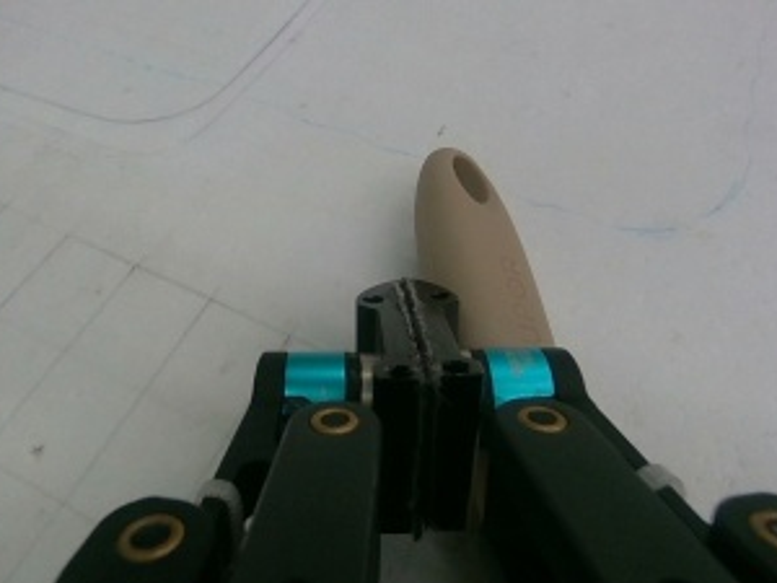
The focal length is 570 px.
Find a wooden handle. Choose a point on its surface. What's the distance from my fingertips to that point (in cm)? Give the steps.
Where the fingertips would meet: pixel (388, 343), depth ≈ 11.2 cm
Wooden handle: pixel (472, 255), depth ≈ 9.4 cm
Ahead = object depth - fingertip depth = 9.4 - 11.2 = -1.8 cm
Right of the fingertips ≈ 1.3 cm
Down from the fingertips ≈ -1.6 cm
Straight-line distance = √(ahead² + right² + down²) = √((-1.8)² + 1.3² + (-1.6)²) = 2.7 cm
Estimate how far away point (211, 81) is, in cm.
15.9
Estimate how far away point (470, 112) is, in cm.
15.4
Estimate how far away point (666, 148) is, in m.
0.15
